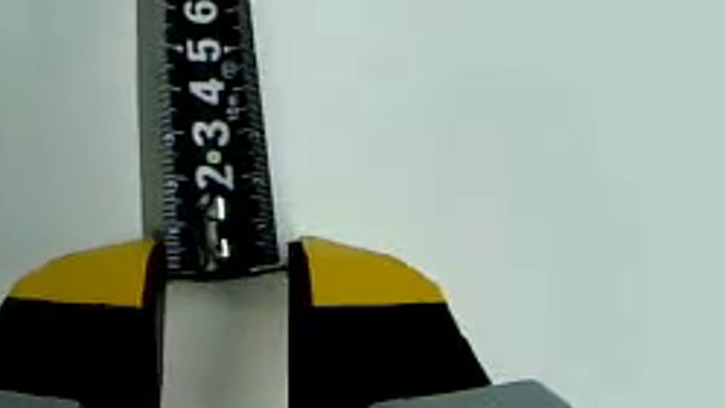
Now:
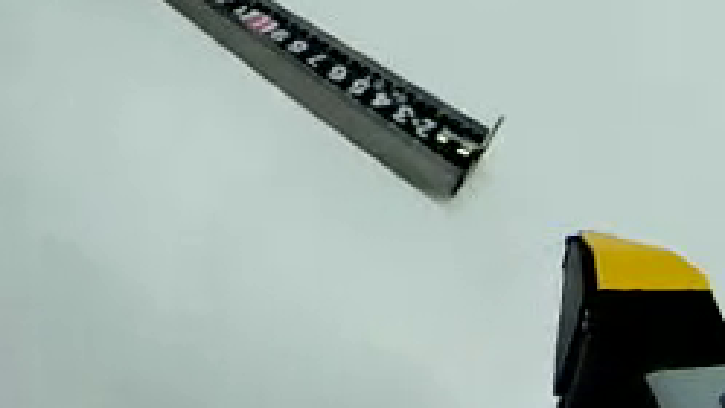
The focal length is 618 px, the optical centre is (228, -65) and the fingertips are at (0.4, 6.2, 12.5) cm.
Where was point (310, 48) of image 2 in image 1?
out of view
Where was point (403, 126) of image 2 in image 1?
[187, 104]
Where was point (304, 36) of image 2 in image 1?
out of view
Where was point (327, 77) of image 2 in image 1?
out of view
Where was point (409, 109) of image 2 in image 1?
[213, 94]
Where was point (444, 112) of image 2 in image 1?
[244, 134]
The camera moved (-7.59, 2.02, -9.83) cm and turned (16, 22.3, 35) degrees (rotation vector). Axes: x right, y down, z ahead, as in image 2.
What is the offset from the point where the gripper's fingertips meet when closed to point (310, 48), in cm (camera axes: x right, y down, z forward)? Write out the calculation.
Match in image 1: out of view, so can't triangulate
Depth ≈ 23.5 cm
Right of the camera = (x − centre x) × depth / focal length = (310 − 228) × 23.5 / 618 = 3.1 cm
Down from the camera = (y − centre y) × depth / focal length = (48 − (-65)) × 23.5 / 618 = 4.3 cm
From the fingertips = (right, down, depth) − fingertips = (3.1, 4.3, 23.5) − (0.4, 6.2, 12.5) = (2.7, -1.9, 11.0) cm
If I closed now, would that point be between the fingertips? no
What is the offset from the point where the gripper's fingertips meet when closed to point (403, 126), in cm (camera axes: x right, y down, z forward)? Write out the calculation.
Match in image 1: (187, 104)
Lens distortion: significant, but it mostly cancels in the depth
With the camera's turn undone = (187, 104) rotated by (-16, -22.3, -35) degrees = (112, 395)
Parallax in x = 112 − 403 = -291 px
Pixels from centre = 112 − 228 = -116 px
Depth = (focal length × move right − pixels from centre × move ahead) / parallax = (618 × (-7.59) − (-116) × (-9.83)) / (-291) = (-4690.62 − 1140.28) / (-291) = -5830.9 / (-291) = 20.0 cm
Right of the camera ≈ 6.0 cm
Down from the camera ≈ 6.6 cm
From the fingertips = (right, down, depth) − fingertips = (6.0, 6.6, 20.0) − (0.4, 6.2, 12.5) = (5.6, 0.4, 7.5) cm
If I closed now, would that point be between the fingertips? no
